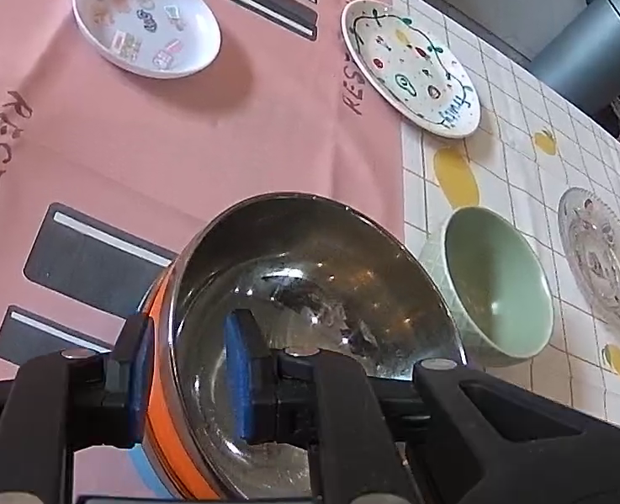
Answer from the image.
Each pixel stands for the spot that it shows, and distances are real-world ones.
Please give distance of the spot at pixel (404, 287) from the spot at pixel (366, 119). 9.2 in
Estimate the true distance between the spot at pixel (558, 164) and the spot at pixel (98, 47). 17.6 in
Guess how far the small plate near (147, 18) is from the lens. 14.1 in
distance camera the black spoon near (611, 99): not in frame
